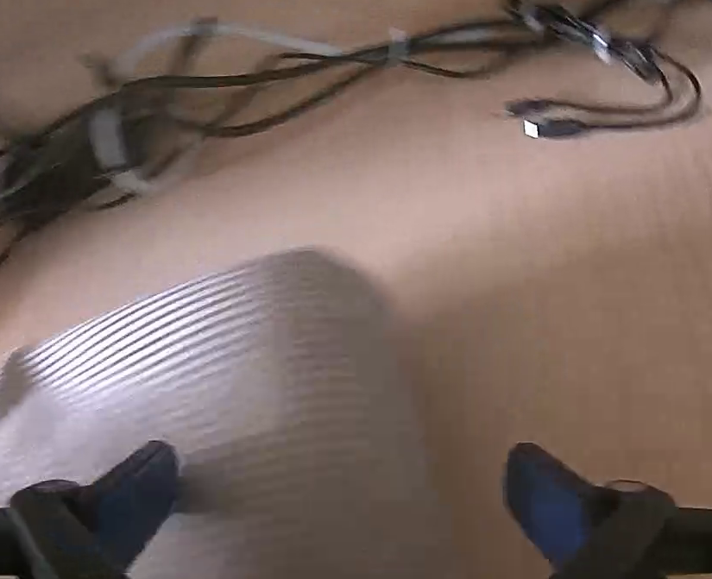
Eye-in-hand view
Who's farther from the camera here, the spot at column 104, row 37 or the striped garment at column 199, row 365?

the spot at column 104, row 37

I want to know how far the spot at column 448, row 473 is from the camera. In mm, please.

about 209 mm

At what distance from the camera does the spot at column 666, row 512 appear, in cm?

about 8.1 cm

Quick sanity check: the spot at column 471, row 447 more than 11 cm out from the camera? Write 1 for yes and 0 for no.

1

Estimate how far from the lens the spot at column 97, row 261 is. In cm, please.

about 37.2 cm

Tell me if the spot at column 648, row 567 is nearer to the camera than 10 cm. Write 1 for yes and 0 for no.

1

